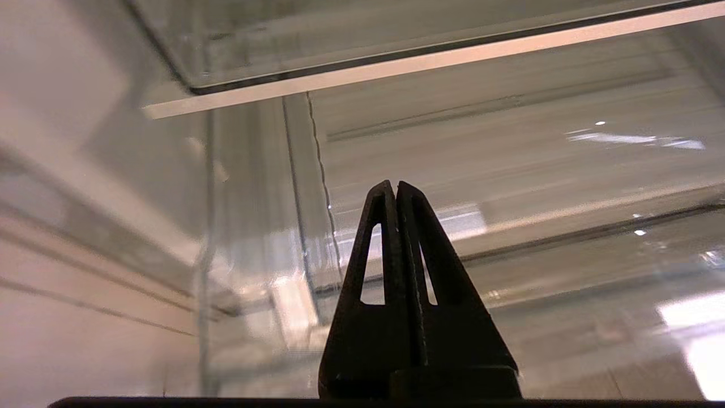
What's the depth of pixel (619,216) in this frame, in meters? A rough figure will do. 0.34 m from the camera.
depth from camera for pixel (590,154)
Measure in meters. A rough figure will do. Approximately 0.31 m.
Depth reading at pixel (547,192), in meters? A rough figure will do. Estimated at 0.31 m.
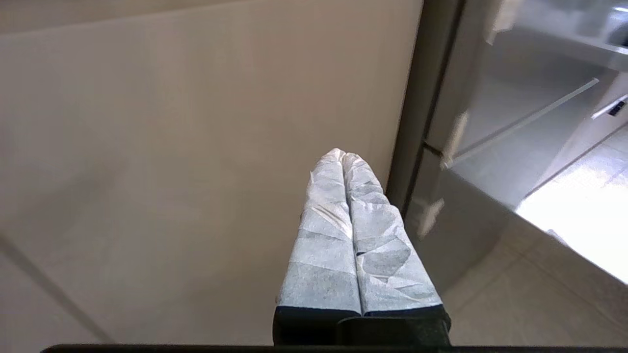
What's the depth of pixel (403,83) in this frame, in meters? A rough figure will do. 0.49 m from the camera.
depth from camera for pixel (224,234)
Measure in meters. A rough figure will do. Approximately 0.46 m.
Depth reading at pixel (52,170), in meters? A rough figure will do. Estimated at 0.29 m.
